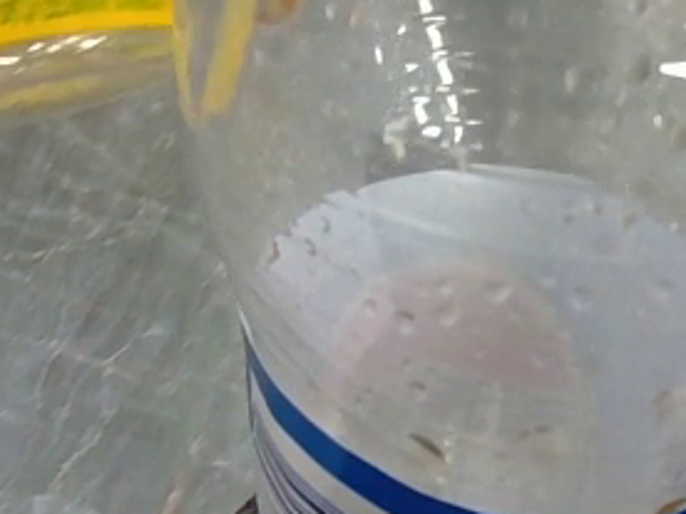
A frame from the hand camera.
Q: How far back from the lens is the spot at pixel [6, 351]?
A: 27.1 centimeters
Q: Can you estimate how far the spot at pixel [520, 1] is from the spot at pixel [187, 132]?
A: 8.9 centimeters
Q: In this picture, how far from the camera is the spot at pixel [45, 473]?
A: 27.6 centimeters
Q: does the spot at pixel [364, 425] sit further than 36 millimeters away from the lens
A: Yes
